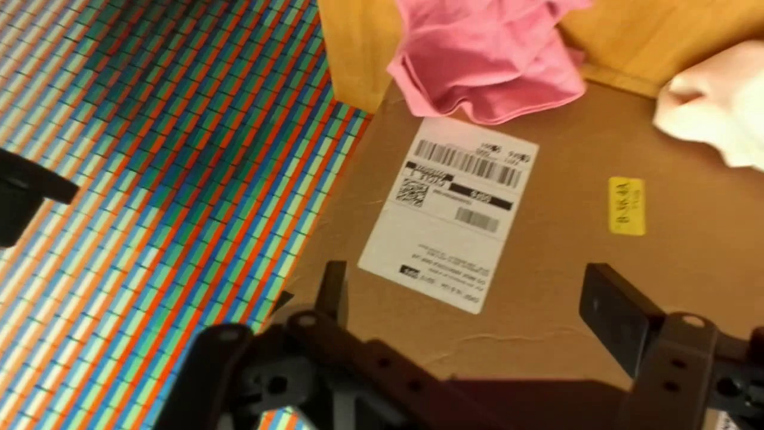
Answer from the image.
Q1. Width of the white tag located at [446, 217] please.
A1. Around 10.0cm, I'd say.

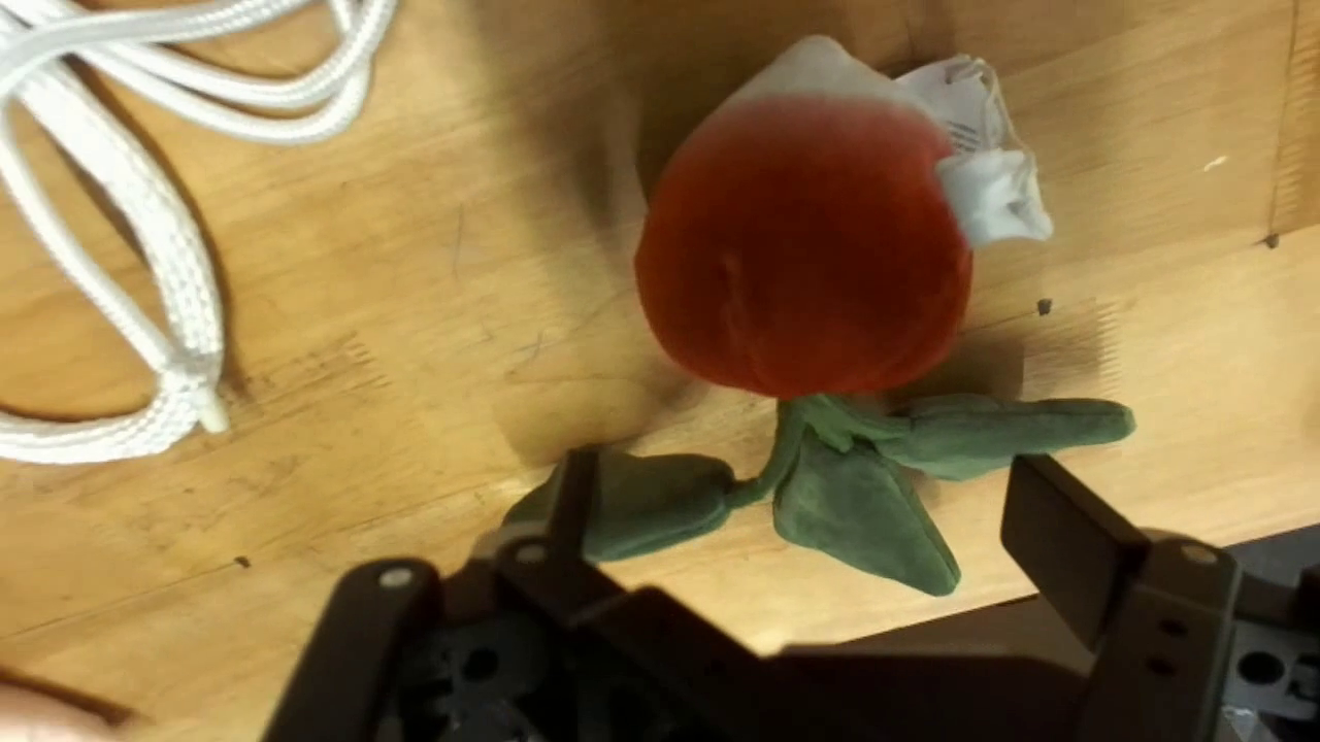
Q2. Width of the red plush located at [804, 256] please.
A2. Around 6.6cm, I'd say.

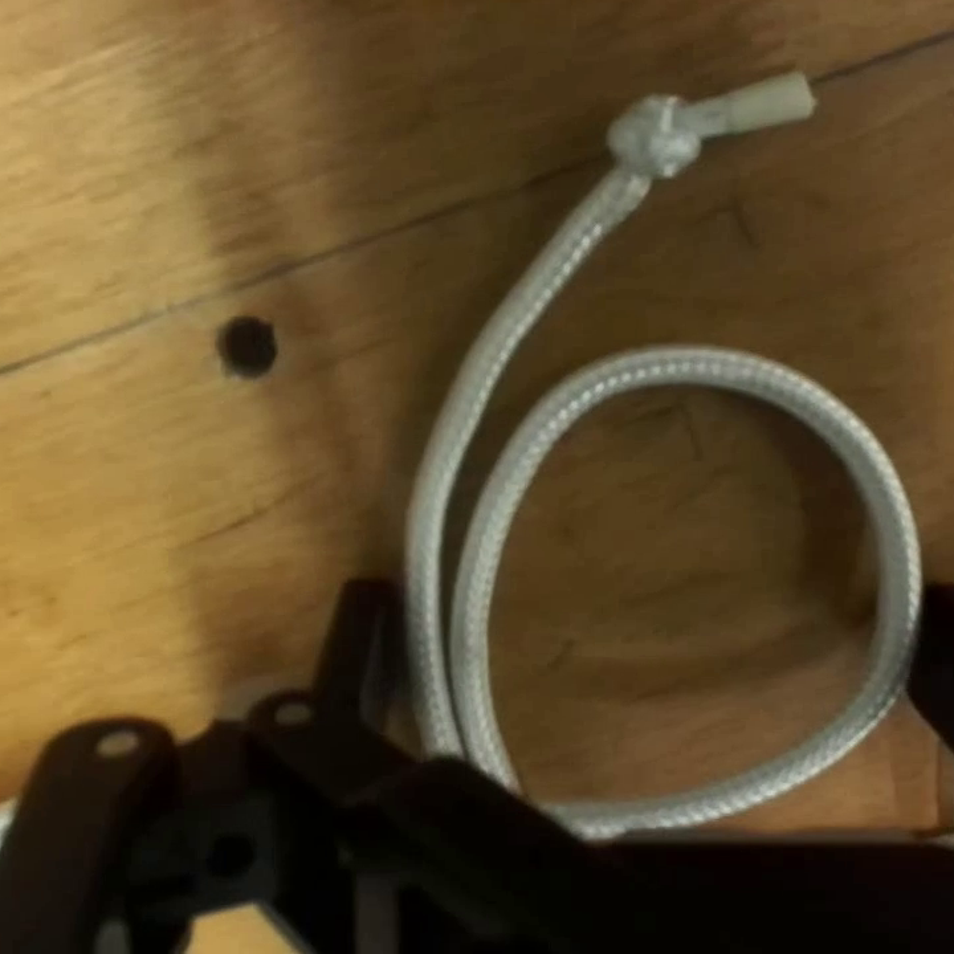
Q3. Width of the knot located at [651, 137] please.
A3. Around 1.0cm, I'd say.

